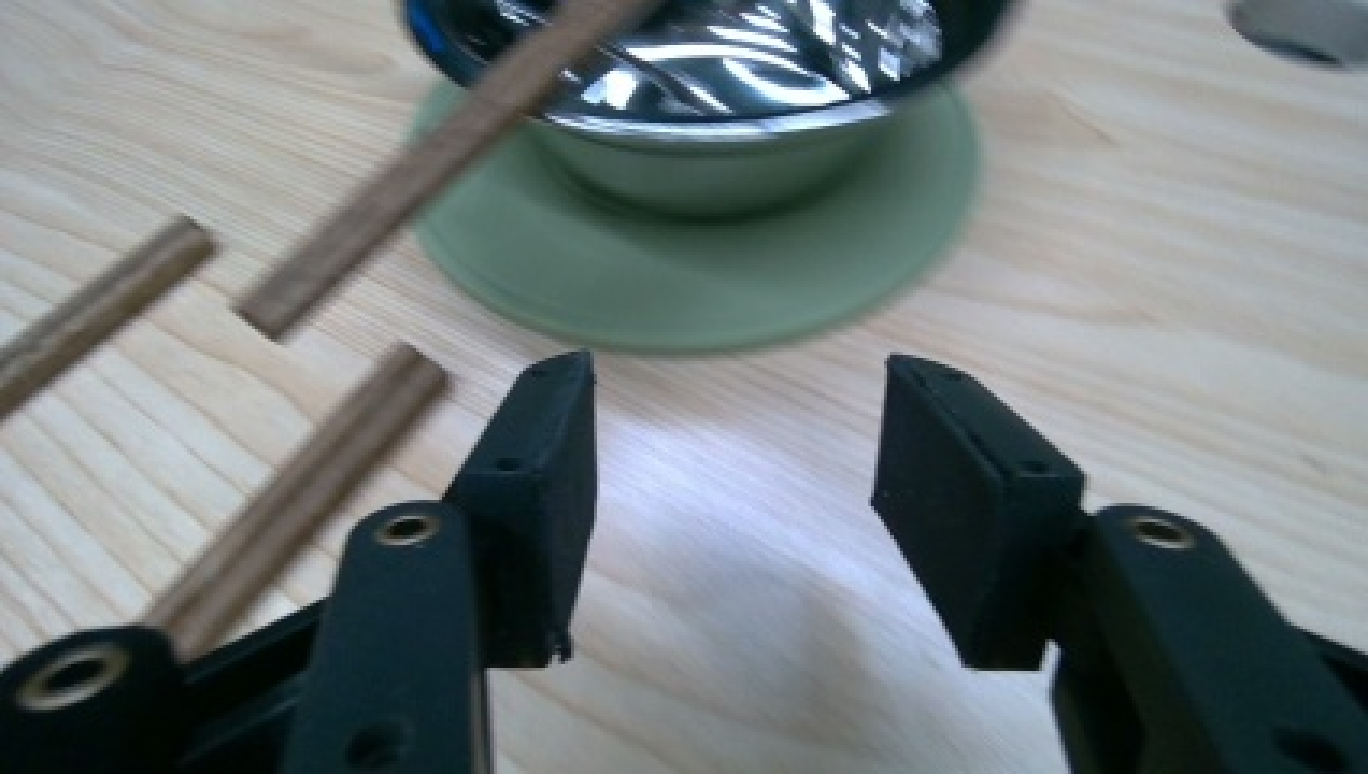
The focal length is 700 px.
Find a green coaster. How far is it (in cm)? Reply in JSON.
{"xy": [621, 278], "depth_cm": 16.6}
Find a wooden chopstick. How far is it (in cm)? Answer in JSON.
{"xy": [69, 330], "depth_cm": 16.3}
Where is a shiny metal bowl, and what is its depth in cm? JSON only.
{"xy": [772, 69], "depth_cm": 19.4}
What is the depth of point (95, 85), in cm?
23.0
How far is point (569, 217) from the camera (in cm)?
17.7
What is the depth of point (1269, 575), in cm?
12.5
